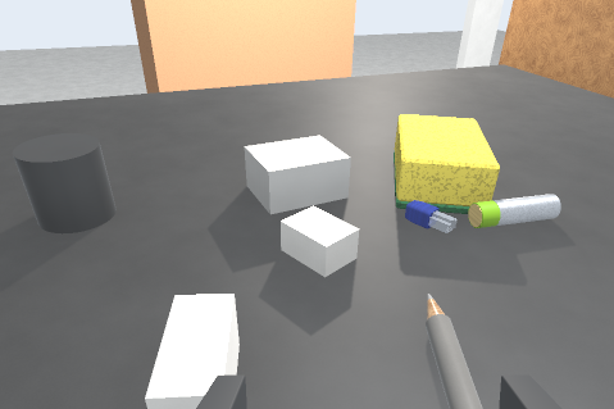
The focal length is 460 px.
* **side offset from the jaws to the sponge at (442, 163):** Right: 6.5 centimetres
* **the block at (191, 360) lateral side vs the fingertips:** Left
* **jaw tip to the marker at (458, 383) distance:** 7.7 centimetres
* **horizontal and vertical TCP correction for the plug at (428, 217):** Right: 5.3 centimetres, up: 2.6 centimetres
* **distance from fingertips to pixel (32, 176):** 25.9 centimetres
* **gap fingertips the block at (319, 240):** 14.5 centimetres
